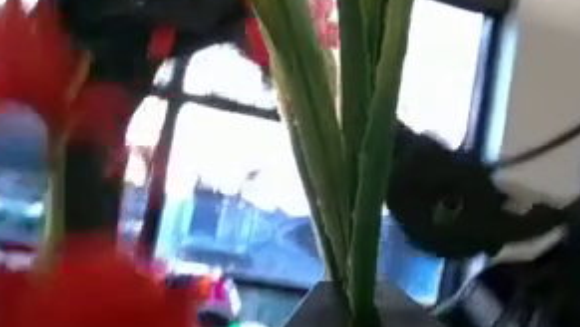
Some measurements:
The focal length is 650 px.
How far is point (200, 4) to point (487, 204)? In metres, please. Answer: 0.205 m
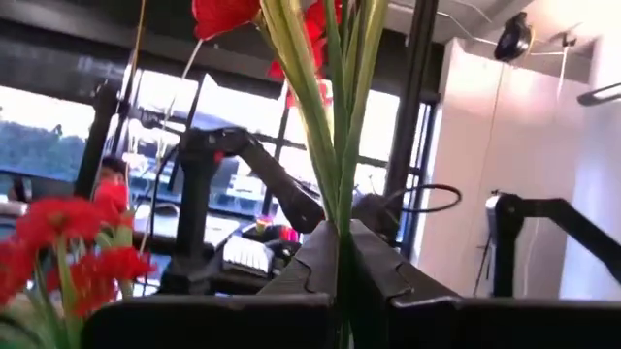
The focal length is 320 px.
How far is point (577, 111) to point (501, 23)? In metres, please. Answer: 1.132 m
